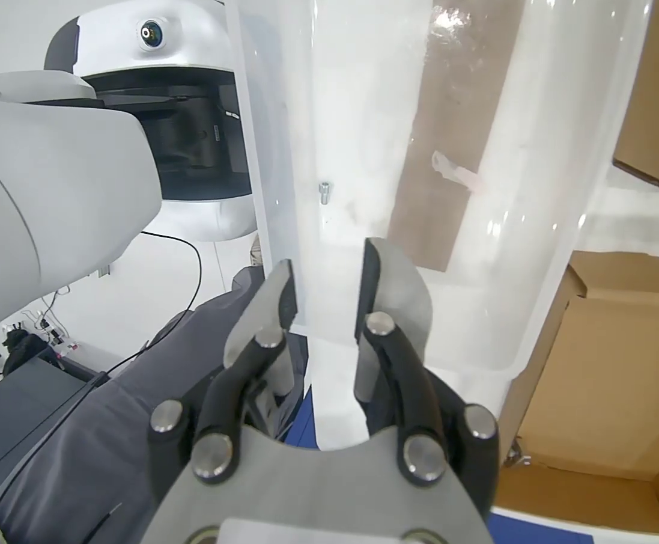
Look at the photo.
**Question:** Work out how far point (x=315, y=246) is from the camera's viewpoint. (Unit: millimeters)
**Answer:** 315mm

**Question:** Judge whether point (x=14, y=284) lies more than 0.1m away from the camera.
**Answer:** Yes

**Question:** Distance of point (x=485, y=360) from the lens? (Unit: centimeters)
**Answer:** 21.5cm

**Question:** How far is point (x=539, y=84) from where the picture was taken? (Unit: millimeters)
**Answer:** 193mm

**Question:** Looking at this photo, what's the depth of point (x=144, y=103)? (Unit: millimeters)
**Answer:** 639mm

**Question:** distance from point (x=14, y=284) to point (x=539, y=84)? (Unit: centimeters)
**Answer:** 45.1cm

